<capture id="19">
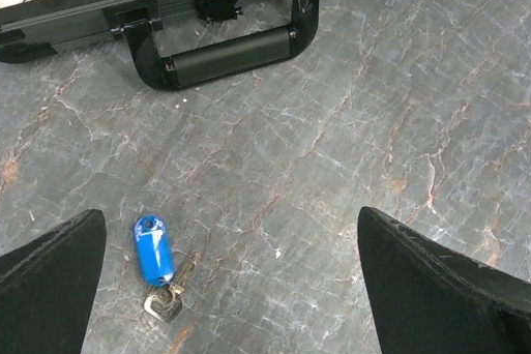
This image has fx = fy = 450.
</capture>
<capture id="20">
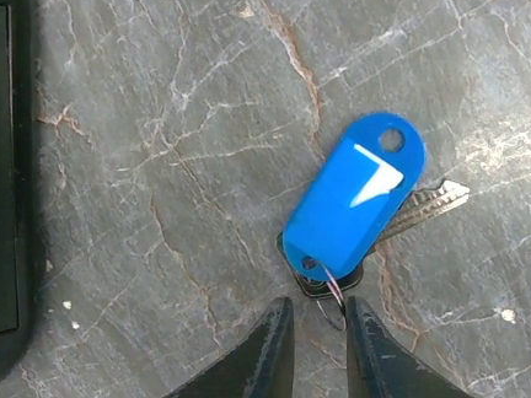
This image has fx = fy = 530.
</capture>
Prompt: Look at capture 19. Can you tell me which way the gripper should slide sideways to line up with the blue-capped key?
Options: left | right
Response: left

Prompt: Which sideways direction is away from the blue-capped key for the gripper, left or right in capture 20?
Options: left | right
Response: left

